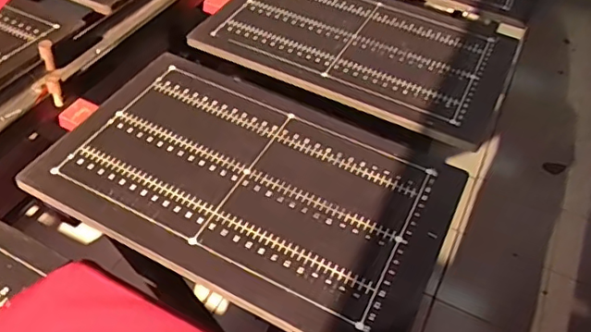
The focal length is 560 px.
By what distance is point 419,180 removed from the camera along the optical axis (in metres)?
0.938

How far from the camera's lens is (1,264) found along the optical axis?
27.82 inches

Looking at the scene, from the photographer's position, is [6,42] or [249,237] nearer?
[249,237]

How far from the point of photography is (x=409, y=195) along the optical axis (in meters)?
0.914

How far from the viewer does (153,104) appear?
0.993 meters

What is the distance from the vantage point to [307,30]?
124.8 cm

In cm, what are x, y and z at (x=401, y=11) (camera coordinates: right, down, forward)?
(25.2, -37.1, 137.4)

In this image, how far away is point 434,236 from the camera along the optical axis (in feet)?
2.781

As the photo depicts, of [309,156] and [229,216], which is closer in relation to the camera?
[229,216]

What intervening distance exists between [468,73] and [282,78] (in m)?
0.387

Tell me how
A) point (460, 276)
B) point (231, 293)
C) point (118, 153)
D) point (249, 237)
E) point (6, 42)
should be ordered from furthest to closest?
point (460, 276), point (6, 42), point (118, 153), point (249, 237), point (231, 293)

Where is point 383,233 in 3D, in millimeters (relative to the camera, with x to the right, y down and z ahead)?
(129, 101, 845)

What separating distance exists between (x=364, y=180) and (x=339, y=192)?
49 mm

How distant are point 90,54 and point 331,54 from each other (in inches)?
19.53

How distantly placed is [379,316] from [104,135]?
20.64 inches

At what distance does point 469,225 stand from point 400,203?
140.0 cm

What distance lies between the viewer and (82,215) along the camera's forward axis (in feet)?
2.599

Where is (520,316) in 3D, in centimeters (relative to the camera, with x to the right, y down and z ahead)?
(80.4, 54.5, 209.4)

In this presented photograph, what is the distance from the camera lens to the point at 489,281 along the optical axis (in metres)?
2.153

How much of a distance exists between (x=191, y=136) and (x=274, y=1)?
1.611 feet

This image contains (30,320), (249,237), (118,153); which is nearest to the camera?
(30,320)

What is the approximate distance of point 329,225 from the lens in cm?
83.9

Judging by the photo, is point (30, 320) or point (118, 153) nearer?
point (30, 320)
